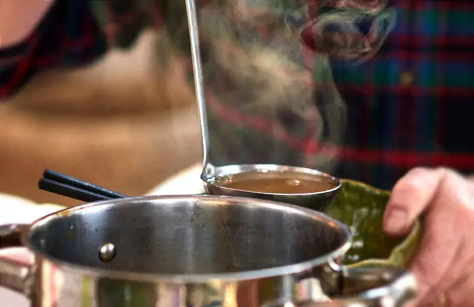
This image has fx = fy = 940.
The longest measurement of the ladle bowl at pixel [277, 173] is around 0.104 m.
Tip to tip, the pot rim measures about 0.174 m.
